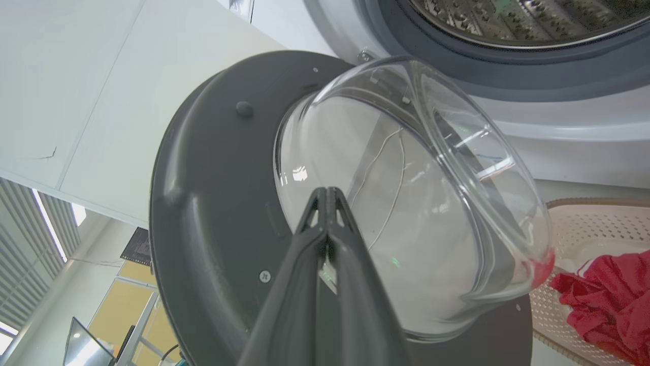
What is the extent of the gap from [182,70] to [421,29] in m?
0.393

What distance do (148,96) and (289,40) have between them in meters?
0.249

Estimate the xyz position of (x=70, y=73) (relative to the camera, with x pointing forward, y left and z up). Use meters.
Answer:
(0.353, 0.371, 0.160)

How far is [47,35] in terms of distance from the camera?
34.4 cm

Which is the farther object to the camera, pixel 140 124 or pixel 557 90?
pixel 140 124

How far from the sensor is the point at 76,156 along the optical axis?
350 millimetres

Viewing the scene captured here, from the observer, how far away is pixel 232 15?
17.36 inches

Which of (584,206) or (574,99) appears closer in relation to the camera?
(574,99)

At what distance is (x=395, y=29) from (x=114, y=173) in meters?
0.469

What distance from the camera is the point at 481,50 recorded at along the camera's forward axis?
394 mm

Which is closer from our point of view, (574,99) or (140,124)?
(574,99)

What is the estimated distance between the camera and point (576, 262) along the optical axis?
0.450m

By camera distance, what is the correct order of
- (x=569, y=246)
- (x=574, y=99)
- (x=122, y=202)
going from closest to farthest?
(x=574, y=99) → (x=122, y=202) → (x=569, y=246)

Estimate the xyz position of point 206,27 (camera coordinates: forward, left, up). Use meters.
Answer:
(0.427, 0.200, 0.267)

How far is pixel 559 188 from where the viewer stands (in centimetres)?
53.2

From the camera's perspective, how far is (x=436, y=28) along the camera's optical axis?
406 millimetres

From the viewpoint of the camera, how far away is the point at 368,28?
35.8 cm

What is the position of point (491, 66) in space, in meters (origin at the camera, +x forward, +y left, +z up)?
(0.381, -0.263, 0.179)

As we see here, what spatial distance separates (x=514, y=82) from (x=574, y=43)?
76 mm

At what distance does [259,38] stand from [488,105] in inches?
16.21

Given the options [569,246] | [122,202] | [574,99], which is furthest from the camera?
[569,246]

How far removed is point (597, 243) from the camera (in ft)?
1.438

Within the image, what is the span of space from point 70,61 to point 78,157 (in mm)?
145
